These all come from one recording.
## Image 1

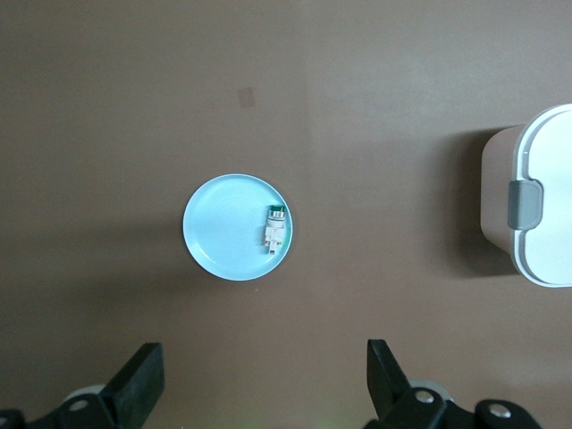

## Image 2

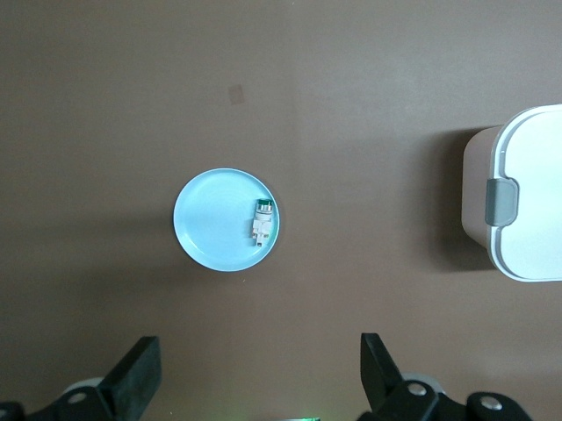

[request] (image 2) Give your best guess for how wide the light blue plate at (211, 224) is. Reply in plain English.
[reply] About 18.7 centimetres.
